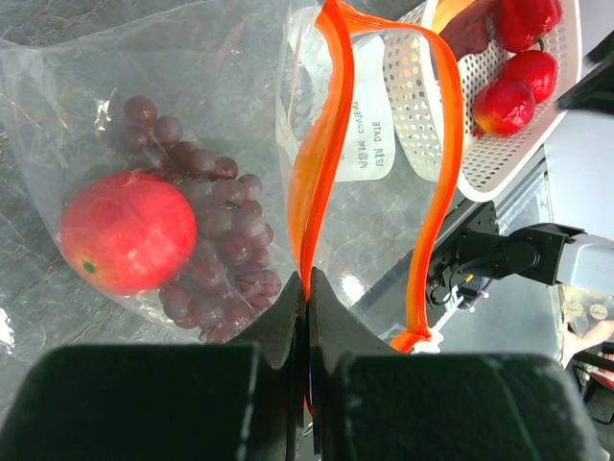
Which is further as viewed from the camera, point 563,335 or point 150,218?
point 563,335

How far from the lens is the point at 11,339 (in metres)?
0.254

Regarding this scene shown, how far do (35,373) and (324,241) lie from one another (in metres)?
0.378

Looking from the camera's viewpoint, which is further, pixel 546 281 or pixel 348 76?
pixel 546 281

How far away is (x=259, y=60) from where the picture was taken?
337mm

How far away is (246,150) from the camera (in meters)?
0.340

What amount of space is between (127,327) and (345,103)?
0.263 m

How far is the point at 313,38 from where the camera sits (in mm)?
362

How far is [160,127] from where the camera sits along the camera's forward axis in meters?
0.292

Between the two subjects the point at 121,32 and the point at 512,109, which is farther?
the point at 512,109

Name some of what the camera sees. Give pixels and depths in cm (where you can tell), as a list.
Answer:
- clear see-through plastic zip-top bag (66, 86)
- glossy red round fruit (125, 230): 21.8 cm

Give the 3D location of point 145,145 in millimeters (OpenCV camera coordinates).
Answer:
(-128, -67, 287)

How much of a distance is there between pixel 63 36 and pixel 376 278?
378 mm

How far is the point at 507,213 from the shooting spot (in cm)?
64.7

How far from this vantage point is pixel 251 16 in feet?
1.073

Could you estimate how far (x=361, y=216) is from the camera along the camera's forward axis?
0.437m

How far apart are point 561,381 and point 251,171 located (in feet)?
1.084

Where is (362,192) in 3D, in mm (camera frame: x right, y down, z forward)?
(57, -46, 433)
